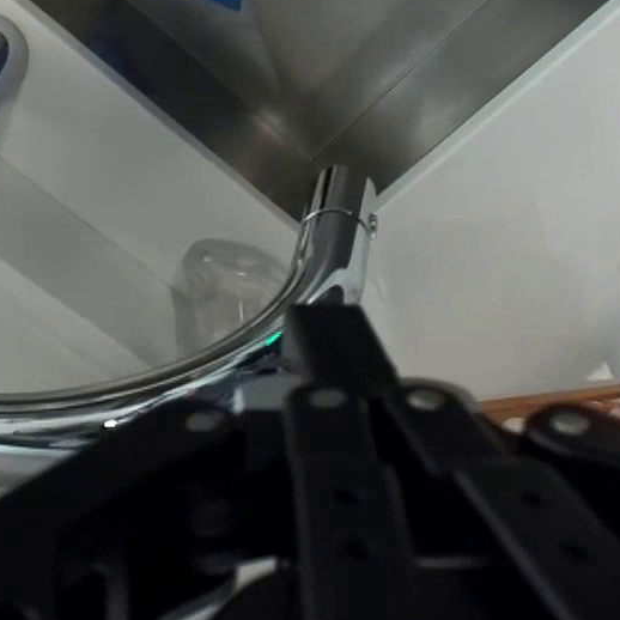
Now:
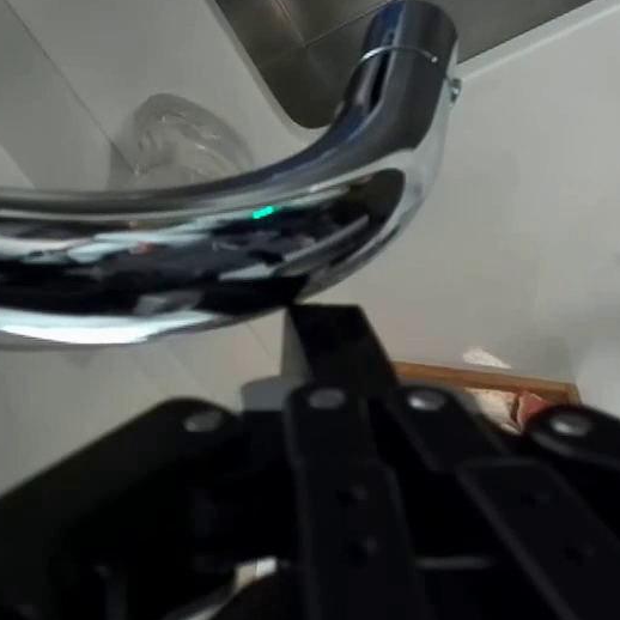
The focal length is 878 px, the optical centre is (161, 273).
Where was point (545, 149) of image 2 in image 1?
[523, 198]
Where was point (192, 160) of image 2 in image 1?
[235, 286]
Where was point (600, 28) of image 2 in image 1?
[530, 97]
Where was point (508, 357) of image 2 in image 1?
[561, 374]
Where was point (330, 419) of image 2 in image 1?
on the gripper
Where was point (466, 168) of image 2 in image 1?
[464, 230]
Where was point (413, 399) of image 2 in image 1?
on the gripper
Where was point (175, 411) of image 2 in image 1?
on the gripper
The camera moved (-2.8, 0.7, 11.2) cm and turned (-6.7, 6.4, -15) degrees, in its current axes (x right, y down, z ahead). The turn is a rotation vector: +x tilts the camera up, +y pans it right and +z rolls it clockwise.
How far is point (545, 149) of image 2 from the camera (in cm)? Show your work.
In image 1: (523, 198)
Lens distortion: small
Without the rotation = (523, 198) rotated by (6.7, -6.4, 15) degrees = (437, 181)
Shift in x = 437 - 545 = -108 px
Pixels from centre = 437 - 161 = 276 px
Depth = (focal length * move right - pixels from centre * move ahead) / shift = (878 * (-2.8) - 276 * 11.2) / (-108) = (-2458.4 - 3091.2) / (-108) = -5549.6 / (-108) = 51.4 cm
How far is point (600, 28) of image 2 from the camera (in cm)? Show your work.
In image 1: (530, 97)
Lens distortion: small
Without the rotation = (530, 97) rotated by (6.7, -6.4, 15) degrees = (472, 87)
Shift in x = 472 - 600 = -128 px
Pixels from centre = 472 - 161 = 311 px
Depth = (focal length * move right - pixels from centre * move ahead) / shift = (878 * (-2.8) - 311 * 11.2) / (-128) = (-2458.4 - 3483.2) / (-128) = -5941.6 / (-128) = 46.4 cm
